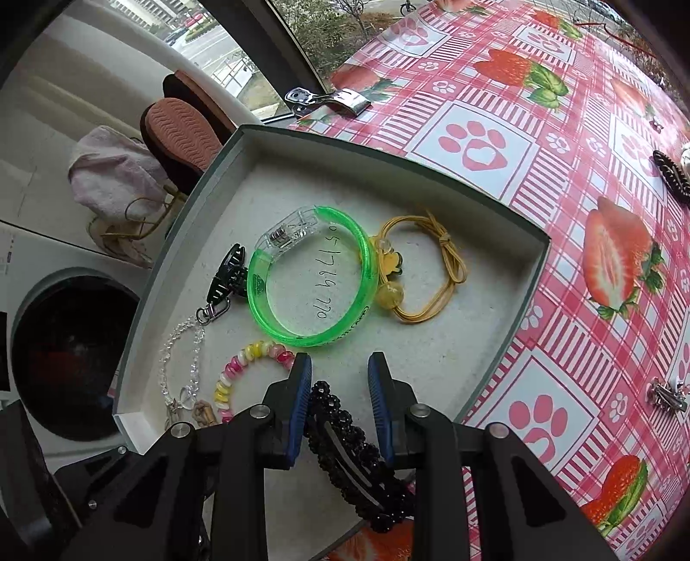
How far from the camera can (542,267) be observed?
84mm

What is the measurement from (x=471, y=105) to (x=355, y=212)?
127 millimetres

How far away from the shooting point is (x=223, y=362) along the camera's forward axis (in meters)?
0.17

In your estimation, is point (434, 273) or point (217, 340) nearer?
point (434, 273)

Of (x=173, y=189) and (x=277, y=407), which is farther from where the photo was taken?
(x=173, y=189)

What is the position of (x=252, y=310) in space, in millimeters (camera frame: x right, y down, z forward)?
(-48, 9, 144)

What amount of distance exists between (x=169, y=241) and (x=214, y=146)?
303 mm

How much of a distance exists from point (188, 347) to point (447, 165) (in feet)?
0.74

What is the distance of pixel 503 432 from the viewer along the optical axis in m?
0.06

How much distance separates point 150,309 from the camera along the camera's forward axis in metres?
0.18

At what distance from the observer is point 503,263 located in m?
0.12

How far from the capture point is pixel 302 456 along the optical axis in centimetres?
13.7

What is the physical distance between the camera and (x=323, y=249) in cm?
15.3

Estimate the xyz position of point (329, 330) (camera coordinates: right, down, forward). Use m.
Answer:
(-0.004, 0.017, 0.124)

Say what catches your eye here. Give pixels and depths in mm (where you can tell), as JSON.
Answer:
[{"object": "black beaded hair clip", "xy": [354, 449], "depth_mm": 101}, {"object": "silver hair clip", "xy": [666, 395]}, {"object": "yellow cord tie", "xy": [449, 268]}, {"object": "metal clip", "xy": [331, 98], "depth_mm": 176}, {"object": "red strawberry tablecloth", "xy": [561, 130]}, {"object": "dark hair tie", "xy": [673, 175]}]

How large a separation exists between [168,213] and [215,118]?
0.671 ft

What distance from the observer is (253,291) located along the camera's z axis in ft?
0.49

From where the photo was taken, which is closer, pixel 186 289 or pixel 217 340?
pixel 217 340
